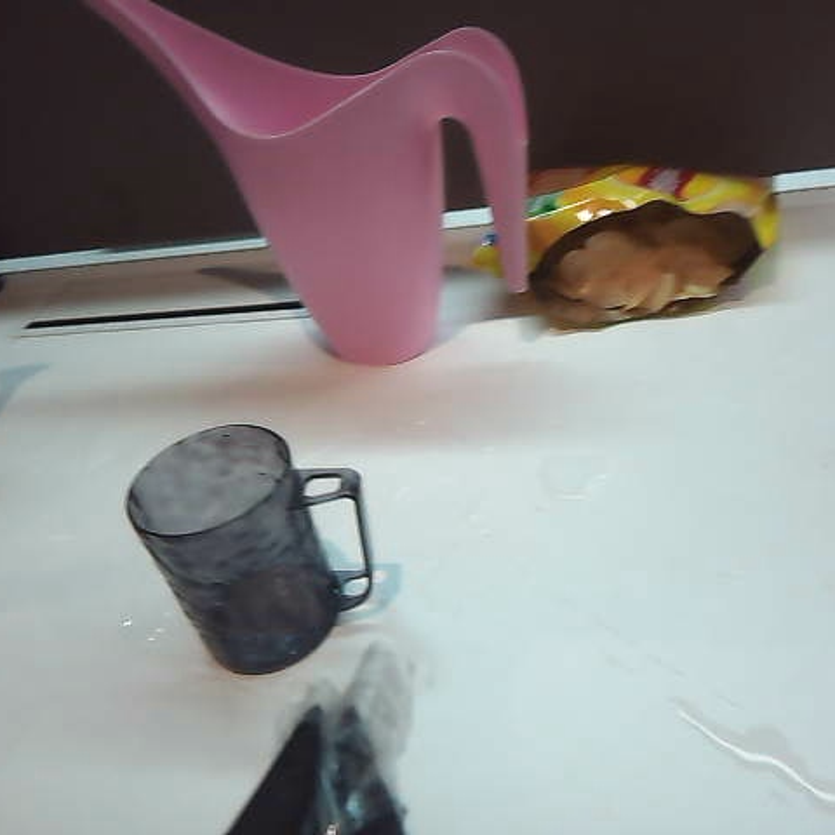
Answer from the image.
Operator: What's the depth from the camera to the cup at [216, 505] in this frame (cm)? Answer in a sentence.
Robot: The distance from the camera to the cup at [216, 505] is 37.3 centimetres.
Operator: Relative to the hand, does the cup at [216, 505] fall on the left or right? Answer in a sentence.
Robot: With the gripper as reference, the cup at [216, 505] sits to the left.
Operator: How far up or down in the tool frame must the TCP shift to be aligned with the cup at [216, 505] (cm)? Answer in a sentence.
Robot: The gripper's vertical error to the cup at [216, 505], expressed in its own frame, is 14.9 centimetres down.
